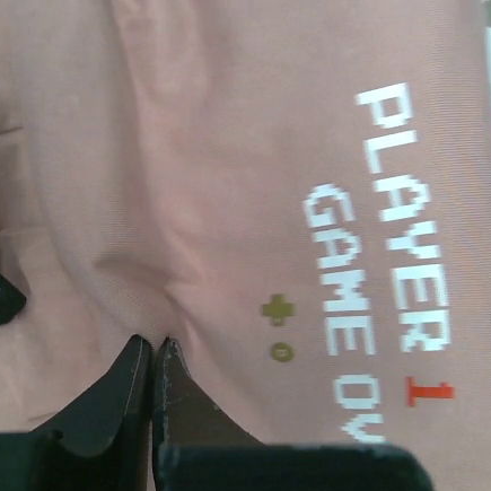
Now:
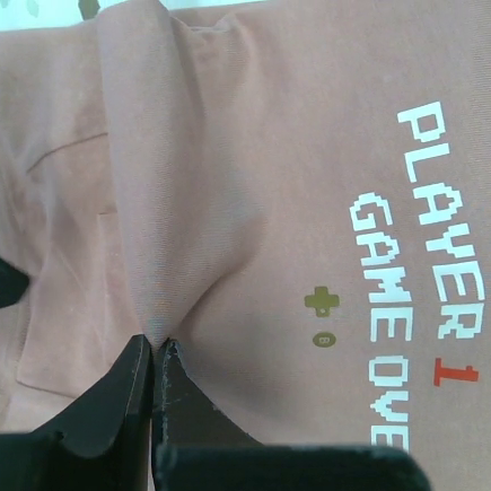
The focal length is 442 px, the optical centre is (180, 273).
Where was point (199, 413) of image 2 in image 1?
on the gripper
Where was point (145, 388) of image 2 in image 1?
on the gripper
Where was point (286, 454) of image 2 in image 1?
on the gripper
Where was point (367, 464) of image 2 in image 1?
on the gripper
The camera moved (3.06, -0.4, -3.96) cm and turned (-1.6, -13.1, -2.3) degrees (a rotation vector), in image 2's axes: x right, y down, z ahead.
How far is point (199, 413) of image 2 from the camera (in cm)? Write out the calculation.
In image 1: it moves with the camera, so can't triangulate
Estimated depth ≈ 8.4 cm
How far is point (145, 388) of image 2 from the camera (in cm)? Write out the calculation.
In image 1: it moves with the camera, so can't triangulate
Estimated depth ≈ 9.9 cm
